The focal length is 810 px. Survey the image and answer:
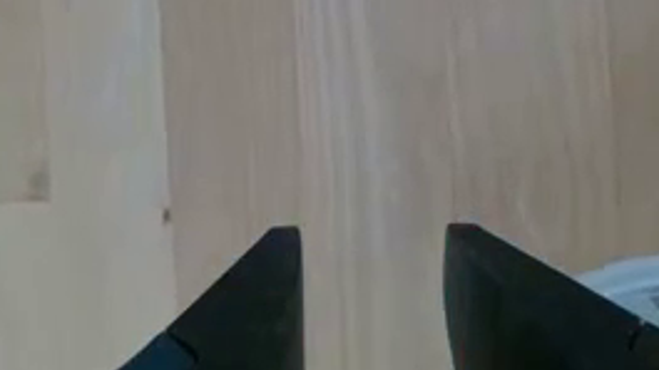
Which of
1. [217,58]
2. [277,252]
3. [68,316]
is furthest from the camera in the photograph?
[68,316]

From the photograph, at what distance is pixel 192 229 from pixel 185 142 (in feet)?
0.10

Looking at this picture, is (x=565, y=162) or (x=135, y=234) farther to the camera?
(x=135, y=234)

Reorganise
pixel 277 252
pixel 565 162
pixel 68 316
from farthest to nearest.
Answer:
pixel 68 316
pixel 565 162
pixel 277 252

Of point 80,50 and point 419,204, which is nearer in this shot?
point 419,204

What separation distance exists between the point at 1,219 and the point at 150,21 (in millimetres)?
92

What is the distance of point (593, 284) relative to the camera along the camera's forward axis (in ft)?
0.66

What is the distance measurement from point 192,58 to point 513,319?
7.96 inches

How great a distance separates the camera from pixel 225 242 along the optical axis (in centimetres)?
26.7

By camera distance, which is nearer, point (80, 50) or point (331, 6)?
point (331, 6)

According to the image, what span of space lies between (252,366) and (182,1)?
215 mm

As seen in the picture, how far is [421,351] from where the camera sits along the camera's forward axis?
253 millimetres

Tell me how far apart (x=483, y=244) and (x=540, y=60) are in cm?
15.0

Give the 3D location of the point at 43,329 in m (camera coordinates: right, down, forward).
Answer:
(-0.102, 0.051, 0.287)

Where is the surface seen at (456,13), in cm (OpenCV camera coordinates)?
(3.8, -5.2, 24.3)

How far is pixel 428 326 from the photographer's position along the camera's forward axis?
9.92 inches

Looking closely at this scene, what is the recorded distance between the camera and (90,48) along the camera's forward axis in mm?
275

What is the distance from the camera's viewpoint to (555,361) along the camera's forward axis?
0.07m

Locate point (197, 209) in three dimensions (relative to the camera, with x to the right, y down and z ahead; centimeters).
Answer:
(-4.4, 0.8, 26.9)

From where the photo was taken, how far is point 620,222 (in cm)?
23.6

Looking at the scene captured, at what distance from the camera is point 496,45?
0.24 m

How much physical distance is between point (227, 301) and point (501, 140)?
0.17 m

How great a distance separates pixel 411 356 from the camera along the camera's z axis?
0.25 meters
